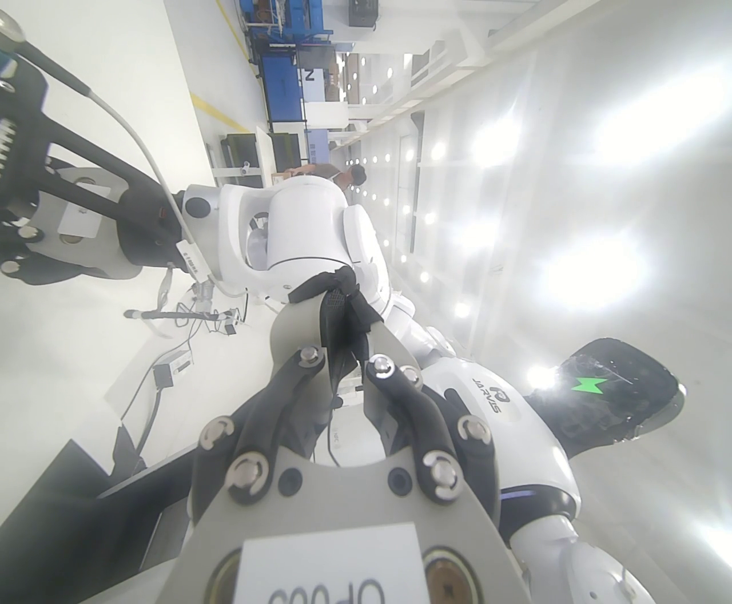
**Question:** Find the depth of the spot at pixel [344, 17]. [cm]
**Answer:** About 453.4cm from the camera.

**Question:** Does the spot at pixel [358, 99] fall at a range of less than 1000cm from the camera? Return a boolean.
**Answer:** true

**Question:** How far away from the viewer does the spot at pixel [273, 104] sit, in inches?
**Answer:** Depth: 210.9in.

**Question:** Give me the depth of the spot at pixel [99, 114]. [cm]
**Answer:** Somewhere near 34.0cm.

